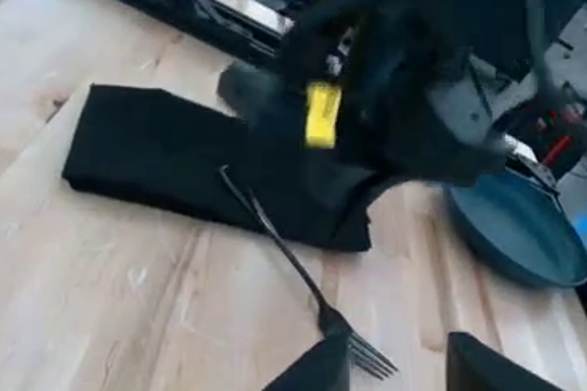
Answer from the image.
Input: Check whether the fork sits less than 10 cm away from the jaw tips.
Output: No
